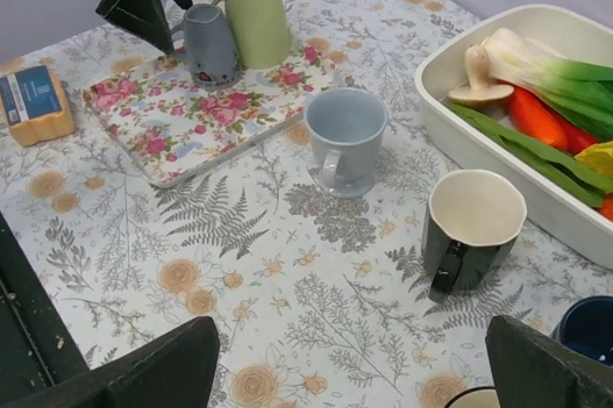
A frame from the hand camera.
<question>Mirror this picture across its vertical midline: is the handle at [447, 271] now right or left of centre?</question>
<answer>left</answer>
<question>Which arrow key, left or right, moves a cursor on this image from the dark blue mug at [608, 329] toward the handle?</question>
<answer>left</answer>
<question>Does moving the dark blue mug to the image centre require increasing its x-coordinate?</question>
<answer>no</answer>
